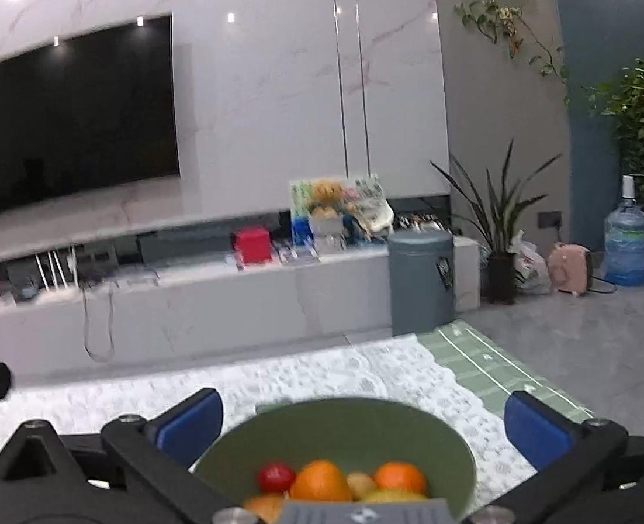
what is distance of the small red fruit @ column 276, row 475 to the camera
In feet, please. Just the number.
1
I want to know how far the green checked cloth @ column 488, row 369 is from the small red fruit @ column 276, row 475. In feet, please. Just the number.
1
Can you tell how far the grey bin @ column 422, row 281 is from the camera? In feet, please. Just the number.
5
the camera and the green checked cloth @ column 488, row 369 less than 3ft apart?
Yes.
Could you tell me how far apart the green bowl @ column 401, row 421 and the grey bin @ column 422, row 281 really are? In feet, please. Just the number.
4
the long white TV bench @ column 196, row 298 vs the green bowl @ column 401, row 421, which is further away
long white TV bench
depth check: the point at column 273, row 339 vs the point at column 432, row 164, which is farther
point at column 432, row 164
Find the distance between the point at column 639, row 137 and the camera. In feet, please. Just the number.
6
